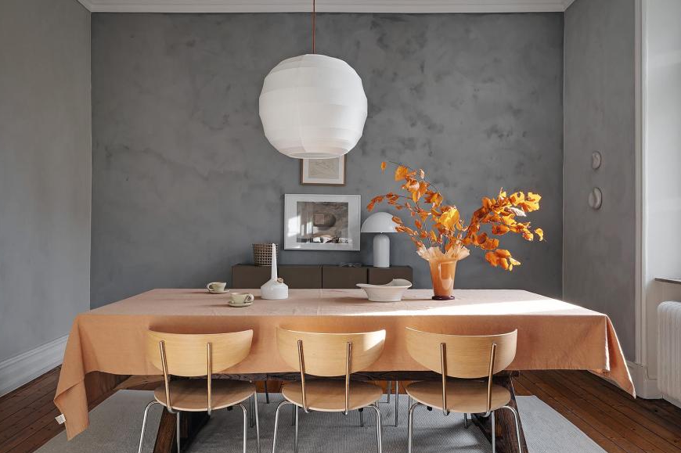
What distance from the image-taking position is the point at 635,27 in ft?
12.1

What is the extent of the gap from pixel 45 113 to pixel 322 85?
3.01 metres

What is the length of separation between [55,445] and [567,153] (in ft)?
15.6

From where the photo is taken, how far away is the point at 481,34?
4976 millimetres

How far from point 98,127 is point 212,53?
1357 millimetres

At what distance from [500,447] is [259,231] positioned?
3074 mm

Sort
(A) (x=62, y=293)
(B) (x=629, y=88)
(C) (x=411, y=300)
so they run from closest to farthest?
(C) (x=411, y=300) < (B) (x=629, y=88) < (A) (x=62, y=293)

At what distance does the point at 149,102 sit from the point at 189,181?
2.90 ft

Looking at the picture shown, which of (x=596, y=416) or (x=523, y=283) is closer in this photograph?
(x=596, y=416)

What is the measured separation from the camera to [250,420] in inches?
127

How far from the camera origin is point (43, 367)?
416 cm

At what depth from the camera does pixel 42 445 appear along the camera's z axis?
2809 mm

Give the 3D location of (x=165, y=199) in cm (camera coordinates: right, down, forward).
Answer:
(-175, -27, 501)

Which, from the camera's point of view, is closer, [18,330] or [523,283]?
[18,330]

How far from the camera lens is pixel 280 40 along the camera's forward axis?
499 centimetres

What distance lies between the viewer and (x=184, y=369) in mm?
2197

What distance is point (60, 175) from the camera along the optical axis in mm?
4459

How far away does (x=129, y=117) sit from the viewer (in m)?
5.00

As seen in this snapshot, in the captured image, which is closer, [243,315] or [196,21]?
[243,315]

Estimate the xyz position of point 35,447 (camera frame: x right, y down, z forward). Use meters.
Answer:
(-1.70, 1.23, 2.79)

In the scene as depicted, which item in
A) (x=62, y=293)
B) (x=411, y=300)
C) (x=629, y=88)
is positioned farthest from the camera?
(x=62, y=293)

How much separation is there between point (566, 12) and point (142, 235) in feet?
15.5

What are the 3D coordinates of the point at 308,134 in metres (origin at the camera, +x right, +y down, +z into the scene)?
(-0.16, -0.46, 2.51)
